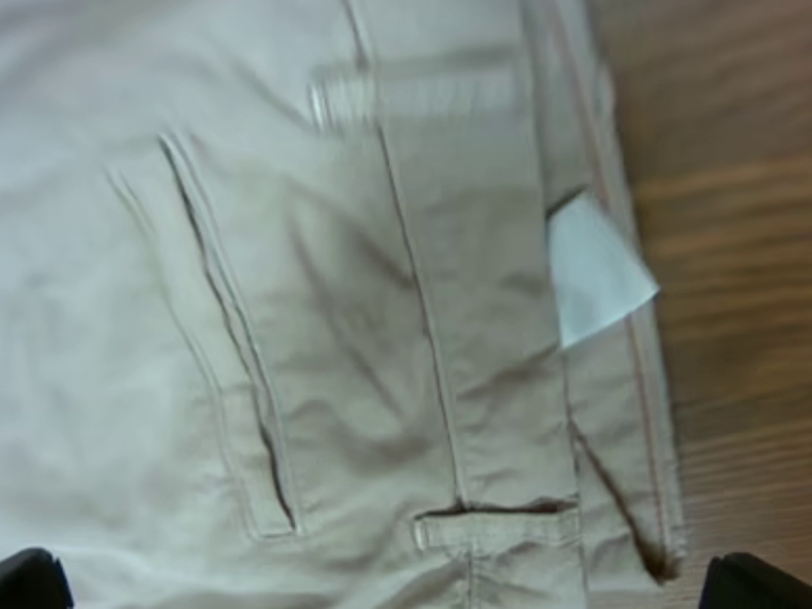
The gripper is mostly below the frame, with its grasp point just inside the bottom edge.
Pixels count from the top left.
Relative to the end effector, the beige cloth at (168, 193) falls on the left.
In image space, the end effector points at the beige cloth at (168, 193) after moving up.
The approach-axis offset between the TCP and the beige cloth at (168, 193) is 161mm.
